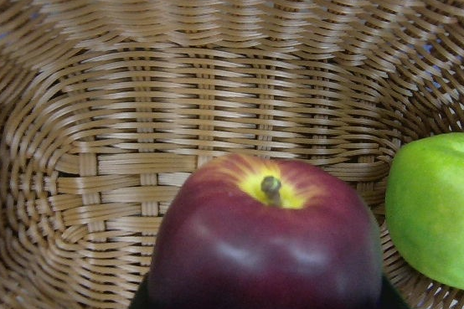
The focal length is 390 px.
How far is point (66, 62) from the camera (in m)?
0.202
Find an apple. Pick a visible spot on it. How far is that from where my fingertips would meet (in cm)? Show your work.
Where the fingertips would meet: pixel (259, 283), depth ~ 16.0 cm
Apple: pixel (442, 180), depth ~ 18.1 cm
Forward = object depth - fingertip depth = 18.1 - 16.0 = 2.1 cm
Right of the fingertips ~ 8.6 cm
Down from the fingertips ~ -4.0 cm
Distance = sqrt(forward**2 + right**2 + down**2) = sqrt(2.1**2 + 8.6**2 + (-4.0)**2) = 9.7 cm
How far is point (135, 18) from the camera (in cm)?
19.3
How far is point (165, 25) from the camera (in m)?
0.201
